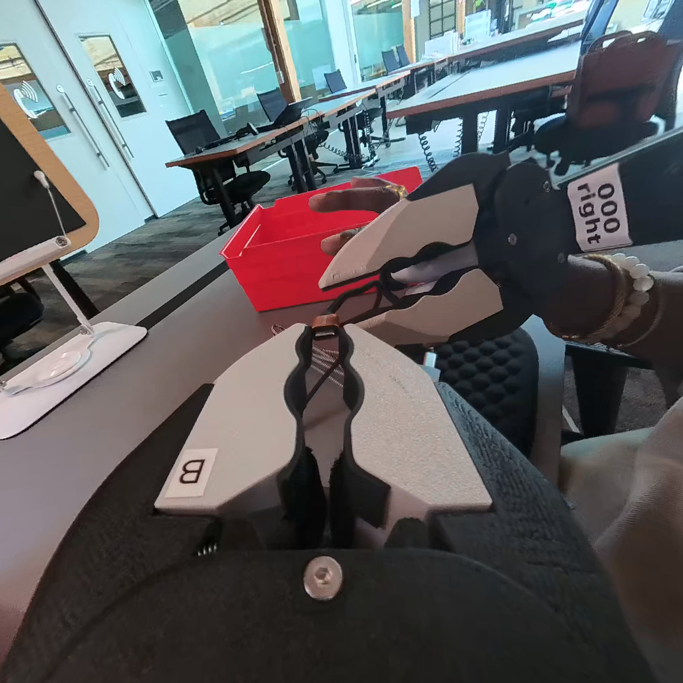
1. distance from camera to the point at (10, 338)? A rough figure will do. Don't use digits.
One hundred forty centimetres.
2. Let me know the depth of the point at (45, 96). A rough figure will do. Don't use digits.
Three hundred fifty-four centimetres.
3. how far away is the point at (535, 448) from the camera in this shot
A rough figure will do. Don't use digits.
Twenty-four centimetres.
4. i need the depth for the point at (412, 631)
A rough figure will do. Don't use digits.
Four centimetres.
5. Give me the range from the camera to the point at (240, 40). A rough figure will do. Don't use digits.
Four hundred ninety centimetres.
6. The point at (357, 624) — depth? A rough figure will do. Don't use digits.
Four centimetres.
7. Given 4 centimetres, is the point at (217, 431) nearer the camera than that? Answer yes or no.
No.
